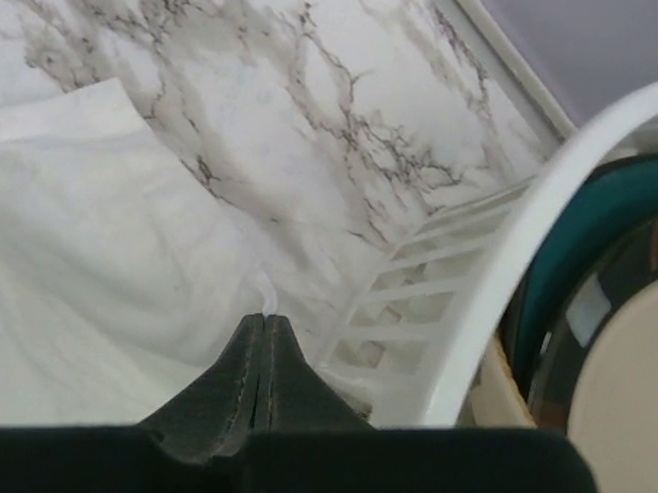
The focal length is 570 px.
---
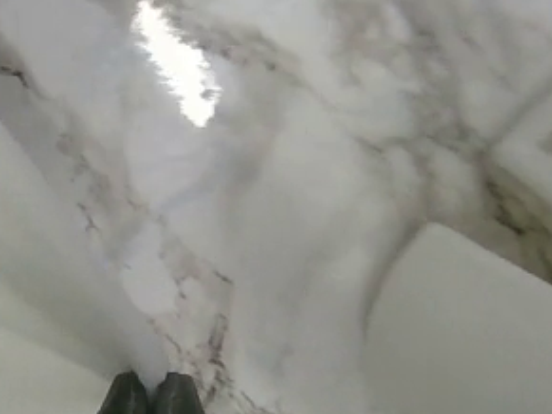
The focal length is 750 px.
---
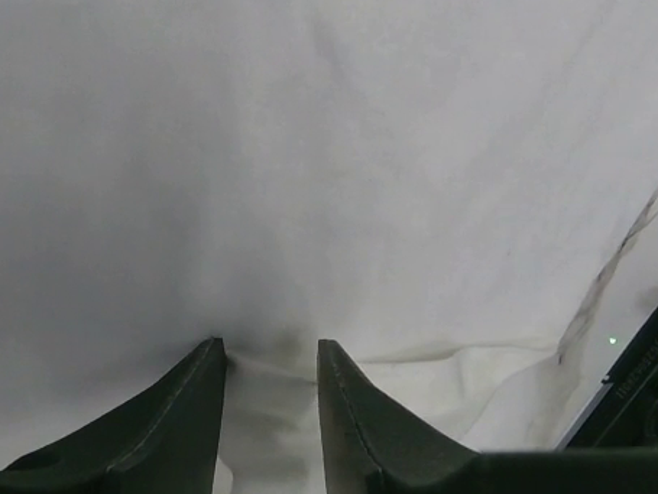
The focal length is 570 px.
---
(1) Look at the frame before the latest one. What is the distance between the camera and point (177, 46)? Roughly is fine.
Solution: About 9 inches.
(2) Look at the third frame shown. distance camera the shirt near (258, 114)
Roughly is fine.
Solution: About 5 inches.
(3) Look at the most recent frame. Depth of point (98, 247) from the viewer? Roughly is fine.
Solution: About 5 inches.
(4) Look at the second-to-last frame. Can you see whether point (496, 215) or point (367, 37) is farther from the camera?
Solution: Point (496, 215).
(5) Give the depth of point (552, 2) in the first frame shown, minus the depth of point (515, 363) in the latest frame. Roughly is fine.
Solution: 7 inches.
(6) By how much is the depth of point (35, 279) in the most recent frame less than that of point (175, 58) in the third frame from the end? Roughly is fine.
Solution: 8 inches.
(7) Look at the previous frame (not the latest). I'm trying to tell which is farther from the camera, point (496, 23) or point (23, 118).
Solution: Point (496, 23).
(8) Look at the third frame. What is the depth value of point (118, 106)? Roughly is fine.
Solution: About 4 inches.
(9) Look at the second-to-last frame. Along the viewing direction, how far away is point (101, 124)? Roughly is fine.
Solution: About 9 inches.
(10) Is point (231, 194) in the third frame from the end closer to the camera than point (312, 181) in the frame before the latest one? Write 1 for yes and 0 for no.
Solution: 0
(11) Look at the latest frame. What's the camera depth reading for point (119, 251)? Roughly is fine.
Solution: About 5 inches.
